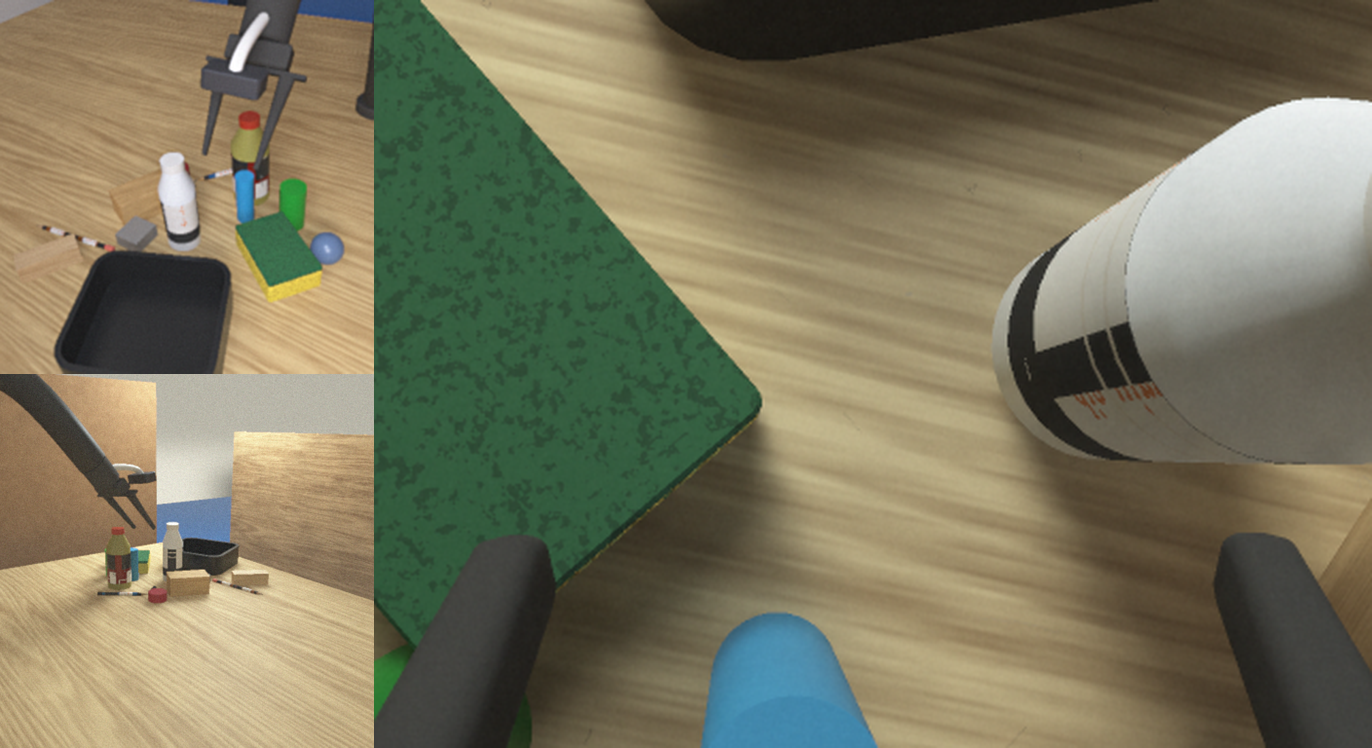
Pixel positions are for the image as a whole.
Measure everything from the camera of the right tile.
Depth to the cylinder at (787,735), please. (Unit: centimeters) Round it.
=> 15
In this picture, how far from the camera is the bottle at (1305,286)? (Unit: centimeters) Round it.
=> 12
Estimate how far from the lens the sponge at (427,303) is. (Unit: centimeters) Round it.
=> 19
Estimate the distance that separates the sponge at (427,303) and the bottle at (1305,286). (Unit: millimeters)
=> 142
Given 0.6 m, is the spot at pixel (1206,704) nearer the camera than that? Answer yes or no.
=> Yes.
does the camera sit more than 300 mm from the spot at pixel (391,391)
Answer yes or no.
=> No.
